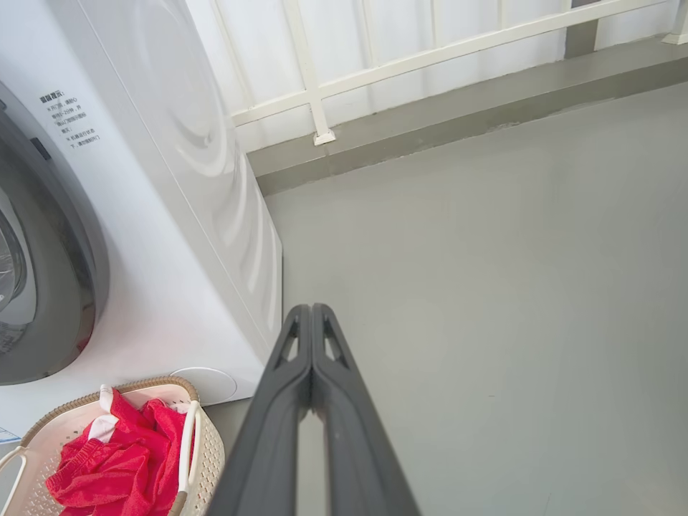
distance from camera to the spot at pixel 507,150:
0.98 m.
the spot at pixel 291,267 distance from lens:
0.83 m.
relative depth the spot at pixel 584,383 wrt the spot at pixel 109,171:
0.19 m.
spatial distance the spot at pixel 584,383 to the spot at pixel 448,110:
0.90 m.
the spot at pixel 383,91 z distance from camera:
1.22 m.
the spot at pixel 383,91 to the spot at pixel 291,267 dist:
0.75 m.
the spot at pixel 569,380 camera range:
0.50 m.
